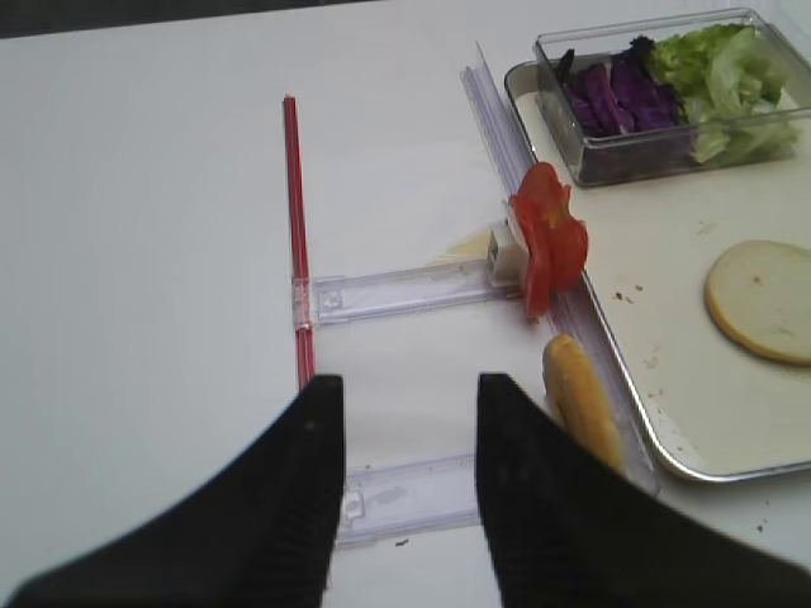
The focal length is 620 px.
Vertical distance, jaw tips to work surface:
23.2 centimetres
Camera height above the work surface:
34.5 centimetres
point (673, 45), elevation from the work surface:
4.7 centimetres
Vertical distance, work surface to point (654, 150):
3.1 centimetres
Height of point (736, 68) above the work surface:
5.5 centimetres
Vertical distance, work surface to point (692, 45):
5.1 centimetres
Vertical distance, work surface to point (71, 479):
0.0 centimetres
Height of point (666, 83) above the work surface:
3.2 centimetres
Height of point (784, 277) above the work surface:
1.5 centimetres
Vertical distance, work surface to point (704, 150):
2.3 centimetres
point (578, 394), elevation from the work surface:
9.6 centimetres
